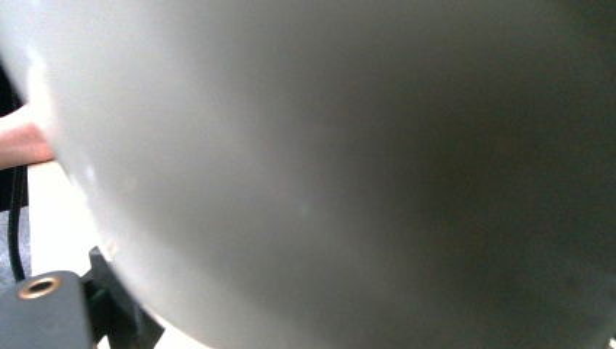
Query: In this picture, how far from the camera is the point at <39, 172> (centimeters)? Reply in plain English.
Result: The picture puts the point at <39, 172> at a depth of 34.3 cm.
Query: In this picture, how far from the camera is the point at <39, 192> (centimeters)? Reply in plain English.
Result: The picture puts the point at <39, 192> at a depth of 31.1 cm.
Query: In this picture, how far from the camera is the point at <58, 252> (centimeters)? Reply in plain English.
Result: The picture puts the point at <58, 252> at a depth of 24.2 cm.
Query: In this picture, how far from the camera is the point at <60, 246> (centimeters)? Reply in plain English.
Result: The picture puts the point at <60, 246> at a depth of 24.8 cm.
Query: In this picture, how far from the camera is the point at <69, 259> (centimeters)? Reply in plain English.
Result: The picture puts the point at <69, 259> at a depth of 23.6 cm.
